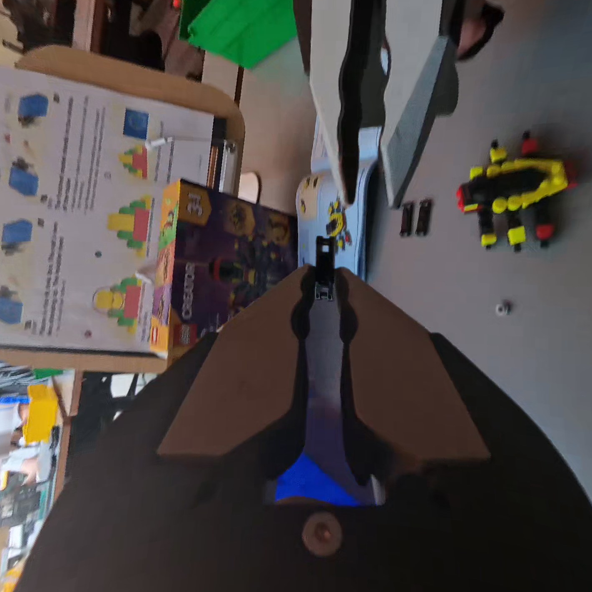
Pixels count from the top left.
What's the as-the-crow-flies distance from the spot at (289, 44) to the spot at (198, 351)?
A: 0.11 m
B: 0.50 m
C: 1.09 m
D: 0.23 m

B

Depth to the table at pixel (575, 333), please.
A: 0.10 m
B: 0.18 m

B

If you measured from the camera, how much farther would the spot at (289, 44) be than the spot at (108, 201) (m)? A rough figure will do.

0.06 m

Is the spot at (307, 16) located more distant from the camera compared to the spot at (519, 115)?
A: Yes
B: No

B

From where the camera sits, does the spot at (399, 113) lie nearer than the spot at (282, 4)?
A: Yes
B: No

A

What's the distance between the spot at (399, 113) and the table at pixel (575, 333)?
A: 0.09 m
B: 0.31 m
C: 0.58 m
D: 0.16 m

D

